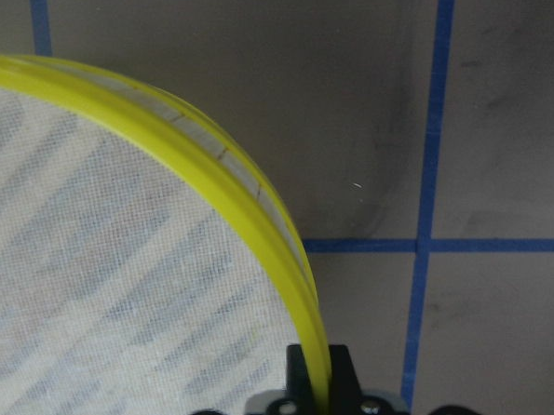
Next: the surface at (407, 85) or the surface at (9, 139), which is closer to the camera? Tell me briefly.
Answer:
The surface at (9, 139) is closer to the camera.
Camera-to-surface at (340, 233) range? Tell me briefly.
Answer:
28.9 centimeters or so.
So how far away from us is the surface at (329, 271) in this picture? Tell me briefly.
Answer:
Maybe 29.6 centimeters.
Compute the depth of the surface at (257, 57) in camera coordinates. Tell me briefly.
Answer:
I'd say 26.1 centimeters.
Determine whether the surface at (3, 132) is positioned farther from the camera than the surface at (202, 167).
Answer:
yes
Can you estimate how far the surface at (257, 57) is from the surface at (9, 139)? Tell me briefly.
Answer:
15.1 centimeters
